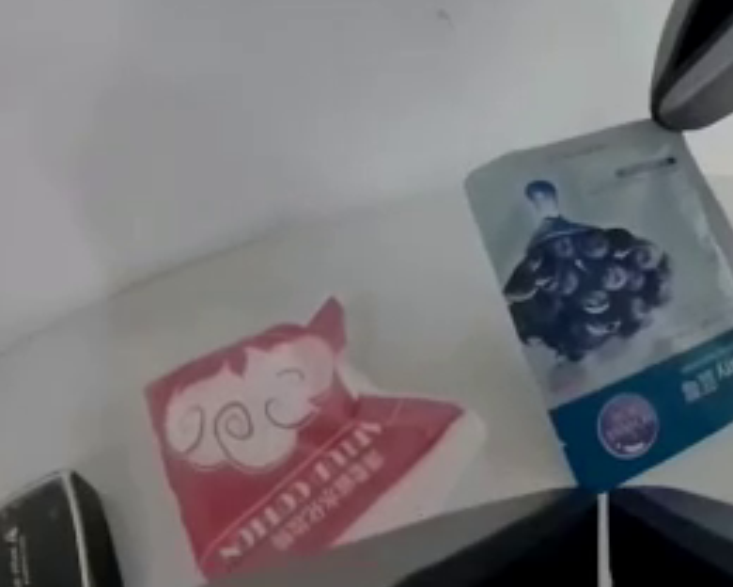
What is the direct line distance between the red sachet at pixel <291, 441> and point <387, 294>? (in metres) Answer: 0.106
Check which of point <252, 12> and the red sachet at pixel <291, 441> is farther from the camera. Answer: point <252, 12>
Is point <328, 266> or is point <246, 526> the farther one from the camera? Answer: point <328, 266>
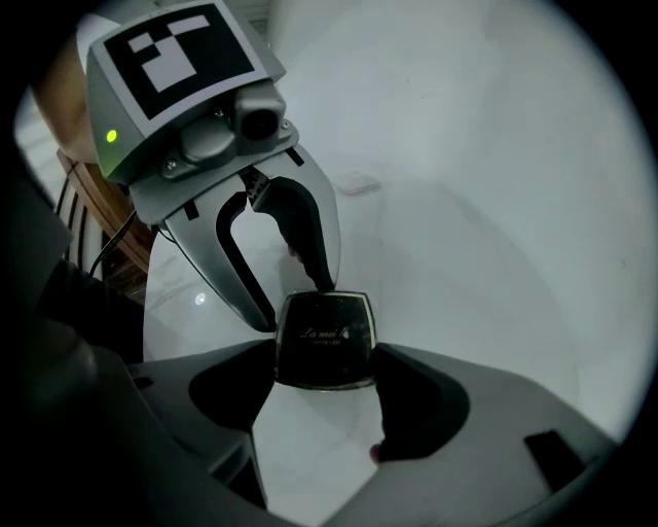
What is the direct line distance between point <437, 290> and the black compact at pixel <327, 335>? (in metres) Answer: 0.118
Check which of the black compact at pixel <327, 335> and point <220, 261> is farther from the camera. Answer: black compact at pixel <327, 335>
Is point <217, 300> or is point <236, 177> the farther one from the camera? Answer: point <217, 300>
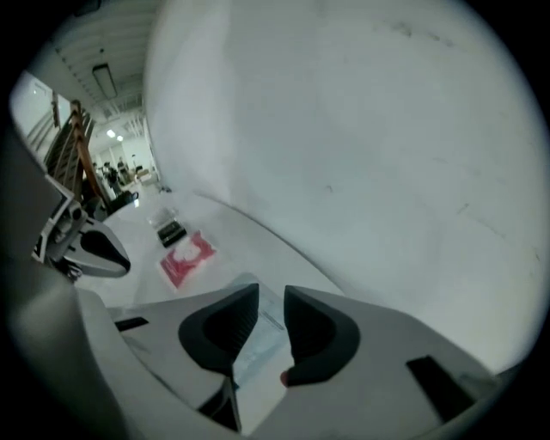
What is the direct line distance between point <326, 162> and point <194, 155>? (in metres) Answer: 0.452
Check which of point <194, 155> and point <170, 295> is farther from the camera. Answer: point <194, 155>
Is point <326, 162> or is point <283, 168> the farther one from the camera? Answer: point <283, 168>
